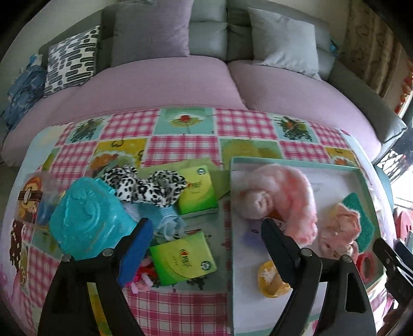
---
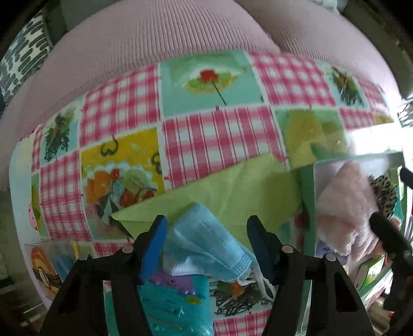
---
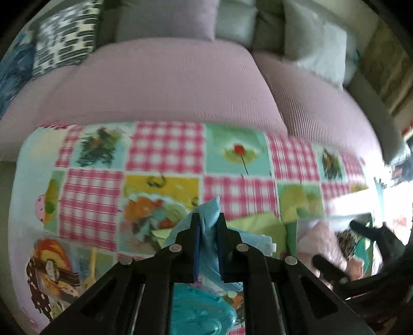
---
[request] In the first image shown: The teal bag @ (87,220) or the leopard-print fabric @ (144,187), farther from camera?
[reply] leopard-print fabric
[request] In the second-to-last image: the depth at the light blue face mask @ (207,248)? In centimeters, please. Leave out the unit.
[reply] 12.8
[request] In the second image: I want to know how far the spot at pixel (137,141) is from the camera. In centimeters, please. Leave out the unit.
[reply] 15.7
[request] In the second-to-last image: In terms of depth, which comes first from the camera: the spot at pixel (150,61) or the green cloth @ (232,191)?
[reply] green cloth @ (232,191)
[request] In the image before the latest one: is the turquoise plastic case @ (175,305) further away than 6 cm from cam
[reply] yes
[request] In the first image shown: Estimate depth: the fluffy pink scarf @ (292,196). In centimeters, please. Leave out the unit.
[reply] 15.9
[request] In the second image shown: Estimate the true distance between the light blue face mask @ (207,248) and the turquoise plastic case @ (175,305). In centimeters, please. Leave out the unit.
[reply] 5.9
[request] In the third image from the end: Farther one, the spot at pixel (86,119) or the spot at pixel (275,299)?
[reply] spot at pixel (86,119)
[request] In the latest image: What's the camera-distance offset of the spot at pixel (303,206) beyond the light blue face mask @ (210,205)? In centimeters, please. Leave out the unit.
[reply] 12.8
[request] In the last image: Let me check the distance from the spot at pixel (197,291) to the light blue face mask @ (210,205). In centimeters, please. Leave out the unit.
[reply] 8.2
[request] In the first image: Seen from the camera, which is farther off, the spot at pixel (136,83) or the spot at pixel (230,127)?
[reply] spot at pixel (136,83)
